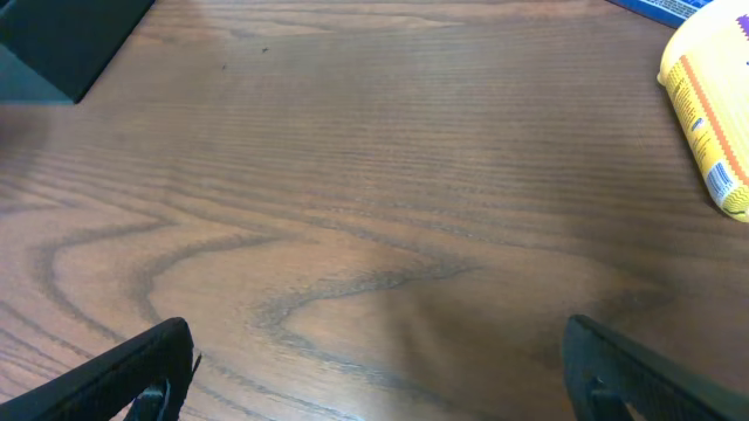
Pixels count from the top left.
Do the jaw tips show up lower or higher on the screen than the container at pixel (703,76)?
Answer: Lower.
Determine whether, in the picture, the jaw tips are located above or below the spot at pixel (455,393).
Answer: Above.
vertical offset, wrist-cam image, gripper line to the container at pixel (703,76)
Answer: 2.2 in up.
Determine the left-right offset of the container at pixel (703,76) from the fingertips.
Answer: 5.6 in right.
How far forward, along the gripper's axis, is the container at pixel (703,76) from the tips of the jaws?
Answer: 4.0 in.
